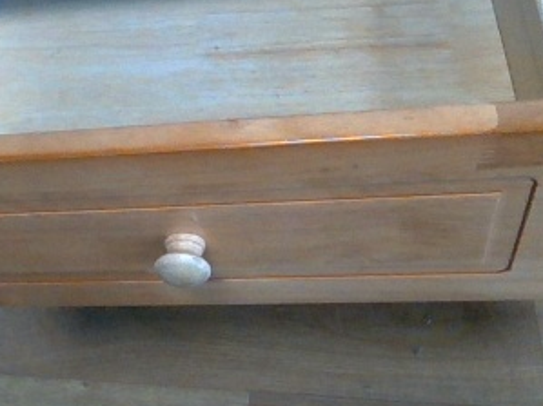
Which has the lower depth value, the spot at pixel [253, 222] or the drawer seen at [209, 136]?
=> drawer seen at [209, 136]
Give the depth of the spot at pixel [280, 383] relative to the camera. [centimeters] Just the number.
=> 63.6
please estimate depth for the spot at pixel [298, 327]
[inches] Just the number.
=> 26.0
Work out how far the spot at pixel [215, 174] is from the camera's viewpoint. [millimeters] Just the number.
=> 285
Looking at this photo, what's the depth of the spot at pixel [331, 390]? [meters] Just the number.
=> 0.628
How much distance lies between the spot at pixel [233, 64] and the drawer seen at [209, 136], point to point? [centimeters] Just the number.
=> 17.2
